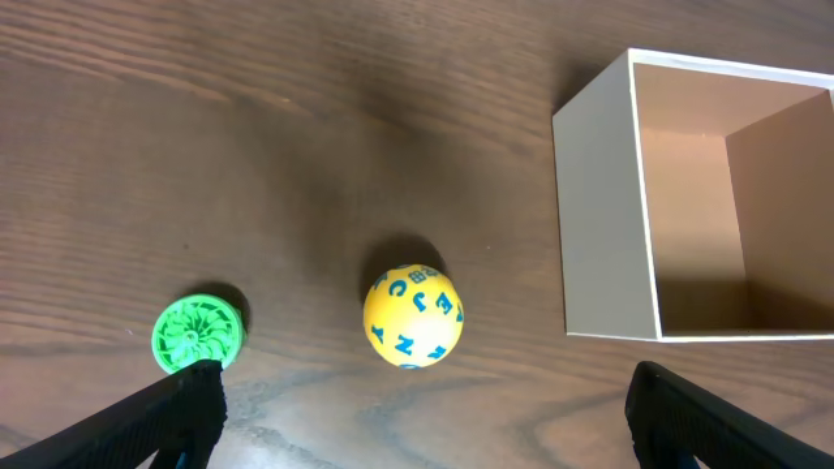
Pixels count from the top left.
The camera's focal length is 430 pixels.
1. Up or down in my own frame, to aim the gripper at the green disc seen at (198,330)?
Down
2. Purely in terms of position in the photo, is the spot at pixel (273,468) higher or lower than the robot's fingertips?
Lower
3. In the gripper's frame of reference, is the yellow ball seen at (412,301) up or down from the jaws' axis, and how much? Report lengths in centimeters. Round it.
7 cm down
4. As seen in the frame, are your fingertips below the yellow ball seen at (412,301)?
Yes
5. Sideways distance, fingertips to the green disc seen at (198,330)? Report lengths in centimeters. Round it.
14 cm to the left
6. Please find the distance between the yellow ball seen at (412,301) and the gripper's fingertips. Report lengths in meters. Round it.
Approx. 0.16 m
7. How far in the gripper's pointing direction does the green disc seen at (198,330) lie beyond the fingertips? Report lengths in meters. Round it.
Approx. 0.14 m
